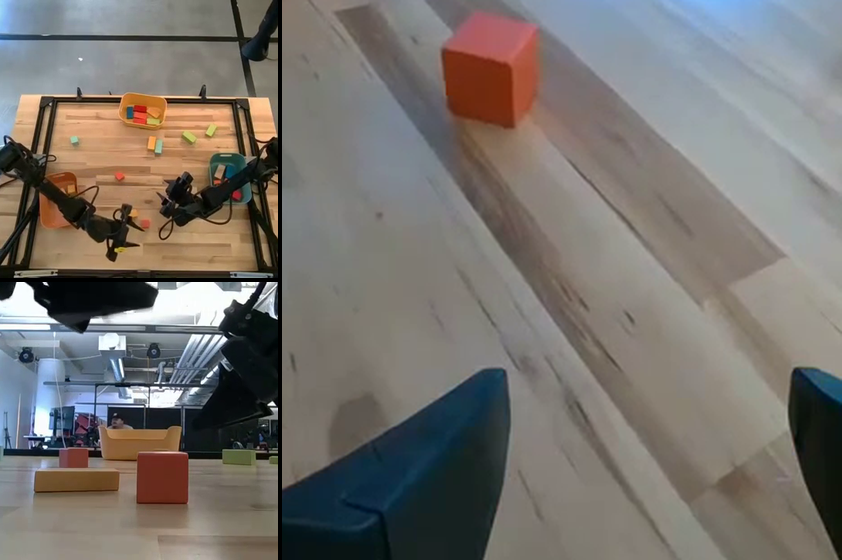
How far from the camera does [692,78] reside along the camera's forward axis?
276 millimetres

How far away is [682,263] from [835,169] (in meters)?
0.090

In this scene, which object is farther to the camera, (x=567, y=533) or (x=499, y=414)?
(x=567, y=533)

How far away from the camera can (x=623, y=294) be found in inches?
7.68

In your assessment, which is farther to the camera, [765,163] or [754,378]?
[765,163]

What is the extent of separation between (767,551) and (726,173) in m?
0.145

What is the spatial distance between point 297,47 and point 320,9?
34 millimetres

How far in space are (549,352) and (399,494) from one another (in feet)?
0.382

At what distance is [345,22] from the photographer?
0.291m

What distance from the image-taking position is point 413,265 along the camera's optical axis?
19.9cm

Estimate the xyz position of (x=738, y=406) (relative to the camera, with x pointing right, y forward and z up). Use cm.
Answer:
(5.3, 17.0, -3.8)

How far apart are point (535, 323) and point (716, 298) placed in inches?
2.44

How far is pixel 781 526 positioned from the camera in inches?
5.87

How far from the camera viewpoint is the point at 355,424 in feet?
0.536

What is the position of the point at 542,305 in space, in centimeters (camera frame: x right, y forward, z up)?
(-0.6, 19.1, -0.8)

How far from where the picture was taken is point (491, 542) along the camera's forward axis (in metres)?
0.145

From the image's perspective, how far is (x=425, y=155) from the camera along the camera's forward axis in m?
0.233

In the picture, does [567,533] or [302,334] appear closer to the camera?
[567,533]

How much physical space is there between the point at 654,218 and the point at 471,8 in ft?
0.547

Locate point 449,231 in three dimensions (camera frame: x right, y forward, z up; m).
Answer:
(-0.039, 0.209, 0.017)

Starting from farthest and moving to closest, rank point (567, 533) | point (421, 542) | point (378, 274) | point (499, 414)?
point (378, 274) → point (567, 533) → point (499, 414) → point (421, 542)

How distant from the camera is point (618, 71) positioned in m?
0.277

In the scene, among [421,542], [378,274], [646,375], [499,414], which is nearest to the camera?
[421,542]
